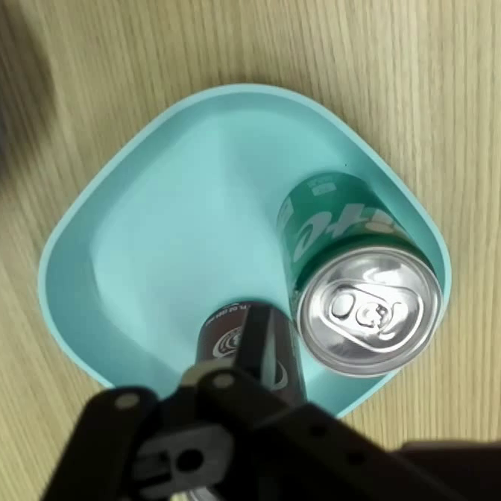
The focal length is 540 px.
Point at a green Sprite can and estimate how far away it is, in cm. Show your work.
Pixel: (361, 276)
Edge pixels: (294, 311), (409, 236)
Size in the image = sqrt((409 - 294)^2 + (311 - 236)^2) = 137 px
True size ≈ 5.0 cm
Depth = focal length * true size / size in the image = 540 * 5.0 / 137 = 19.7 cm
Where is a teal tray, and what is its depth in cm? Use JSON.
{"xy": [162, 250], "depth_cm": 29.1}
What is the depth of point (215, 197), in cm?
28.2
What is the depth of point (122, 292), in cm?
29.8
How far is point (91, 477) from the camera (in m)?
0.084
